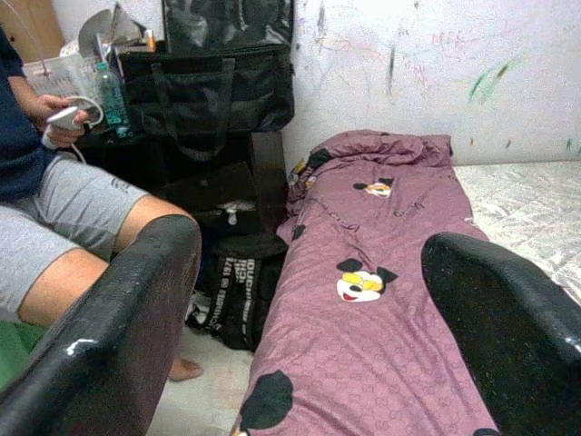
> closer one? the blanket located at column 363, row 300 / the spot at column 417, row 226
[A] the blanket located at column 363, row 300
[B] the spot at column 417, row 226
[A] the blanket located at column 363, row 300
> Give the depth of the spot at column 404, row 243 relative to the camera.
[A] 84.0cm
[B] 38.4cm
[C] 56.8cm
[A] 84.0cm
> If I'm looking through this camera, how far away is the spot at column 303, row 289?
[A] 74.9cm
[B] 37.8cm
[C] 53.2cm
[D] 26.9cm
[A] 74.9cm
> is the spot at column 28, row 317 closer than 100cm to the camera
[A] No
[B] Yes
[B] Yes
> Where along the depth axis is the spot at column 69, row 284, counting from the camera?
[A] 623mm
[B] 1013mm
[A] 623mm
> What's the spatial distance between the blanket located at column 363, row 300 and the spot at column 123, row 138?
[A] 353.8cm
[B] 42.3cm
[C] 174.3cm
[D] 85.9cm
[D] 85.9cm
